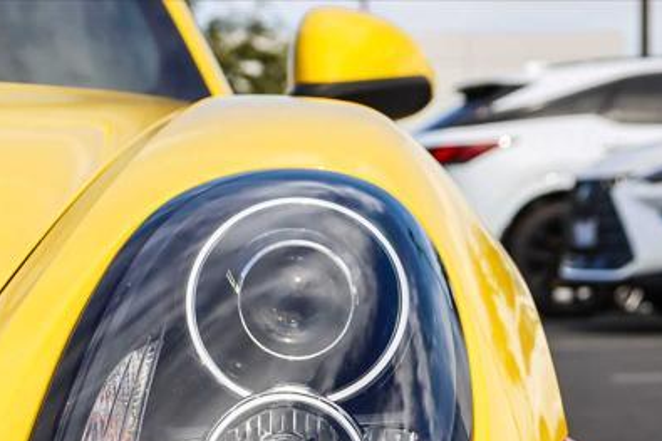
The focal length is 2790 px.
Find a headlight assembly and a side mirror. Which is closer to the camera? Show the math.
Headlight assembly: pixel (237, 420), depth ≈ 239.9 cm
Side mirror: pixel (361, 62), depth ≈ 378.8 cm
Comparison: 239.9 < 378.8
Closer to the camera: headlight assembly
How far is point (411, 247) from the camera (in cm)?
250.3
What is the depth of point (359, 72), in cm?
378.8
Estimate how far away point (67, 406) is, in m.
2.411
